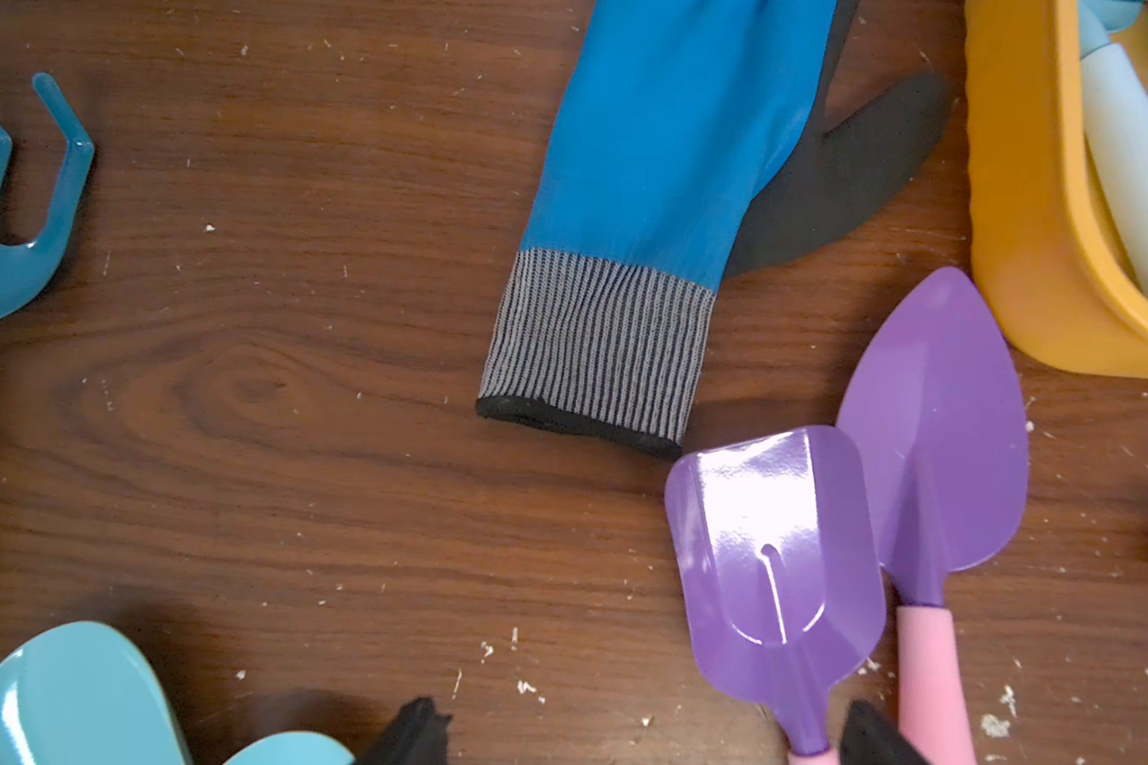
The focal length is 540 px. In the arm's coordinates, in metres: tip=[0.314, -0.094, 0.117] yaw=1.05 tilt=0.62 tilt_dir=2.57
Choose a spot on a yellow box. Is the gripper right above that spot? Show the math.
Yellow box: pixel (1075, 314)
Spot straight below the gripper: (623, 589)
Gap right in the image ≈ 0.133 m
Gap up in the image ≈ 0.083 m
Image right, in the arm's axes = (cos(yaw), sin(yaw)) = (cos(1.05), sin(1.05)) = (0.498, 0.867)
Image up, in the arm's axes = (-sin(yaw), cos(yaw)) = (-0.867, 0.498)
Move = gap right × image right + gap up × image up = 0.133 × (0.498, 0.867) + 0.083 × (-0.867, 0.498) = (-0.006, 0.157) m
New position = tip + move = (0.314, -0.094) + (-0.006, 0.157) = (0.308, 0.063) m
Distance to move = √((-0.006)² + 0.157²) = 0.157 m
Lined up (within 0.02 m)? 0.157 ≥ 0.02, so no
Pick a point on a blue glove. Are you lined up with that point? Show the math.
Blue glove: pixel (689, 98)
Spot straight below the gripper: (623, 589)
Gap right in the image ≈ 0.024 m
Gap up in the image ≈ 0.171 m
Image right, in the arm's axes = (cos(yaw), sin(yaw)) = (cos(1.05), sin(1.05)) = (0.498, 0.867)
Image up, in the arm's axes = (-sin(yaw), cos(yaw)) = (-0.867, 0.498)
Move = gap right × image right + gap up × image up = 0.024 × (0.498, 0.867) + 0.171 × (-0.867, 0.498) = (-0.136, 0.106) m
New position = tip + move = (0.314, -0.094) + (-0.136, 0.106) = (0.178, 0.012) m
Distance to move = √((-0.136)² + 0.106²) = 0.172 m
Lined up (within 0.02 m)? 0.172 ≥ 0.02, so no
